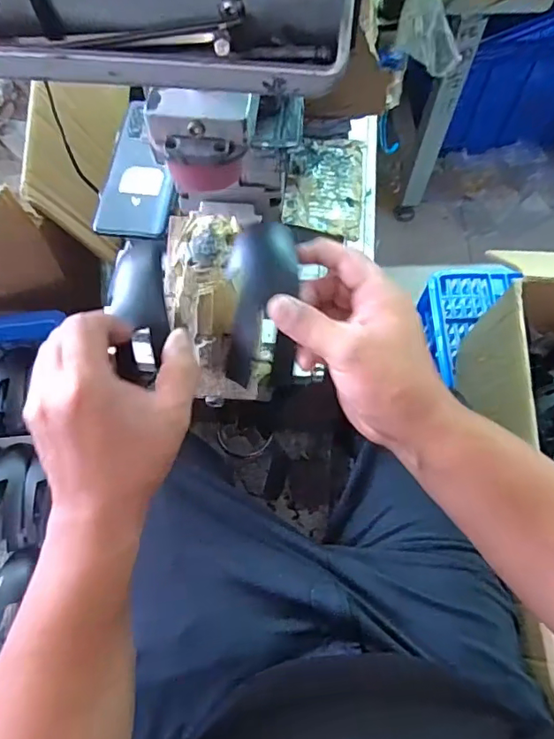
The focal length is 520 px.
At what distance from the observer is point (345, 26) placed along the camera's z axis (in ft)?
0.572

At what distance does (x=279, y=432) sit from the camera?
109.3 centimetres

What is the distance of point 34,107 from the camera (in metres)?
0.563

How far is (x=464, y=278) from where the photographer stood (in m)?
0.935

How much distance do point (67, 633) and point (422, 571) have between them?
0.352 metres

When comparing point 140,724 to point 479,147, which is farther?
point 479,147

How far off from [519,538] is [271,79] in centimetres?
29.3

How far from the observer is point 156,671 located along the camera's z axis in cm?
47.0

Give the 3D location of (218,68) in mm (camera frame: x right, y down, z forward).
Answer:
(-20, -103, 182)

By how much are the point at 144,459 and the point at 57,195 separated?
0.388 meters

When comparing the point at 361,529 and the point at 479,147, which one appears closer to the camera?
the point at 361,529

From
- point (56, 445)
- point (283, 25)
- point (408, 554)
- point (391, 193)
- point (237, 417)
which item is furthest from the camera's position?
point (391, 193)

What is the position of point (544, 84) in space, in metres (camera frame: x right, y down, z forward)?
(0.679, -0.722, 1.356)

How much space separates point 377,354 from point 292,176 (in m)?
0.286

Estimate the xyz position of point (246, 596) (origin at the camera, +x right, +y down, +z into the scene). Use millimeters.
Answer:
(-30, 223, 508)

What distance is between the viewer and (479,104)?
55.52 inches

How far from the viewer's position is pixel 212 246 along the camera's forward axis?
15.80 inches

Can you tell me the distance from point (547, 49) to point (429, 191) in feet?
1.333

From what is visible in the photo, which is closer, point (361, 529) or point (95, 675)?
point (95, 675)

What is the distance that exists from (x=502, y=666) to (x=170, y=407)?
1.313 ft

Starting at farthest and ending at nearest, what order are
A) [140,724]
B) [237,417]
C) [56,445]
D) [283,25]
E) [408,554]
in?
[237,417] → [408,554] → [140,724] → [56,445] → [283,25]

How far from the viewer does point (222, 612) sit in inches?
19.67

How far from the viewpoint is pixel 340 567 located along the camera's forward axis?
21.27 inches
